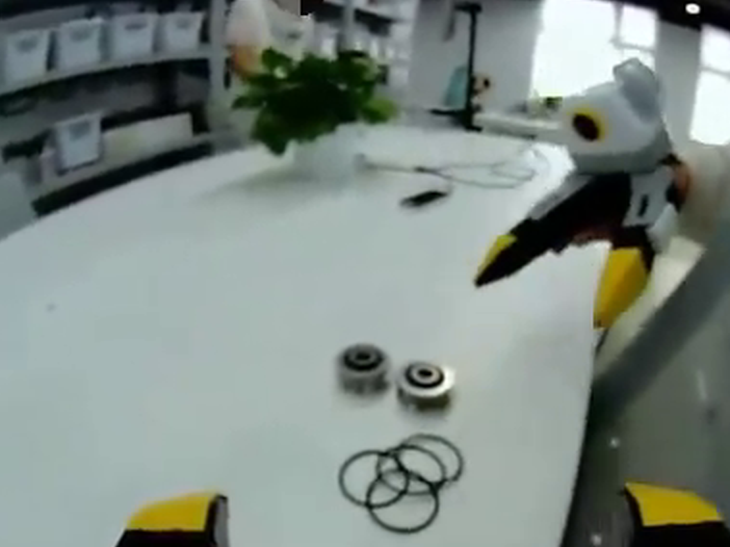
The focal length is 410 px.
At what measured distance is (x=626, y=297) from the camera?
0.203 m

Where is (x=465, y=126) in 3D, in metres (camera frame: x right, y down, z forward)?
(0.540, -0.838, 2.149)

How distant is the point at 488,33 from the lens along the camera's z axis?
461.3cm

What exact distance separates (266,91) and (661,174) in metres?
0.770

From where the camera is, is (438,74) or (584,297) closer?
(584,297)

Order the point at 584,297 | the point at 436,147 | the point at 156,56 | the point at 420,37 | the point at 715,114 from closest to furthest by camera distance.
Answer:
the point at 584,297, the point at 436,147, the point at 156,56, the point at 715,114, the point at 420,37

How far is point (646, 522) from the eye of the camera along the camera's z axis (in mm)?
66

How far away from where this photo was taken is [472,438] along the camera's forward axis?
25.6 centimetres

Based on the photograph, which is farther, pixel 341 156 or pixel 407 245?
pixel 341 156

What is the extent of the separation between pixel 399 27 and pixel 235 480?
4.864m

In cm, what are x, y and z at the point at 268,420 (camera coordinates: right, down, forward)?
(-7.1, 10.4, 27.5)

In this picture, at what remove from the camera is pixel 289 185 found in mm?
864

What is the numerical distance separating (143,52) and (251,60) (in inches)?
37.14

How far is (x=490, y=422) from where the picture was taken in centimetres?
26.9

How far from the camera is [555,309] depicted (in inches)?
16.02

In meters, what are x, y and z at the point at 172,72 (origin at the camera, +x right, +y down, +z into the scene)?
(-1.425, -1.460, 2.474)

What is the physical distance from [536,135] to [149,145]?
115.30 inches

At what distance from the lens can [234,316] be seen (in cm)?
40.1

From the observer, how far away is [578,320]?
0.385 meters

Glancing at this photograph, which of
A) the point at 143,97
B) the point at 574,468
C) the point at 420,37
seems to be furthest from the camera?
the point at 420,37

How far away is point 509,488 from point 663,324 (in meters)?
0.181

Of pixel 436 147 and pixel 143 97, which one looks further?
pixel 143 97

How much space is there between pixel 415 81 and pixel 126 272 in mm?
5368
